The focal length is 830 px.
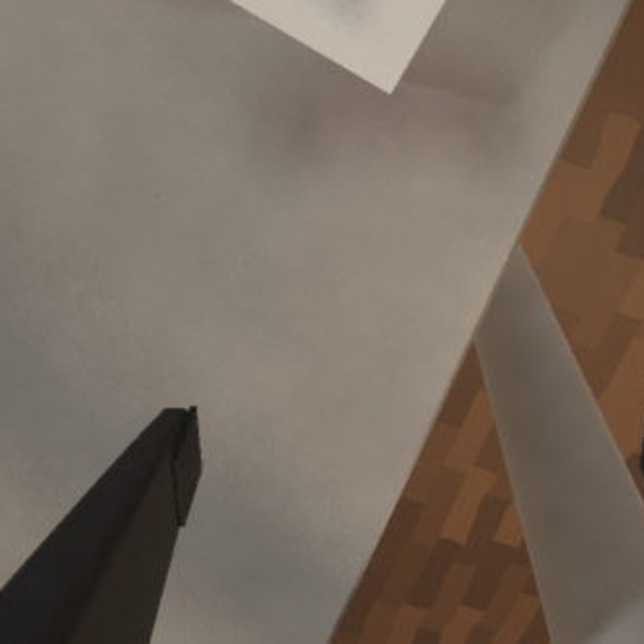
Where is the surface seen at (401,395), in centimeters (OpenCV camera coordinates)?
(2.5, 2.3, 26.5)

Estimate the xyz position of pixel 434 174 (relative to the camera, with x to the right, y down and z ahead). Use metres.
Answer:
(0.032, -0.042, 0.232)

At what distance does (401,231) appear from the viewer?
9.46 inches

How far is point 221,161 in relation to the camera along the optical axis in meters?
0.234

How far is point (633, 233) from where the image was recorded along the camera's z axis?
3.822 feet

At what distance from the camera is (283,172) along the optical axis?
234 mm

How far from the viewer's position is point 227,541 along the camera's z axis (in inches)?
11.55

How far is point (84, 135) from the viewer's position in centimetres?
23.3

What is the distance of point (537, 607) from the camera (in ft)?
4.860

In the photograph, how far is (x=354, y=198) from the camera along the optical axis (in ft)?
0.776

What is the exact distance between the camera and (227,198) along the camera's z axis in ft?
0.783

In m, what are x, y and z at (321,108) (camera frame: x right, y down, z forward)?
(0.000, -0.059, 0.226)
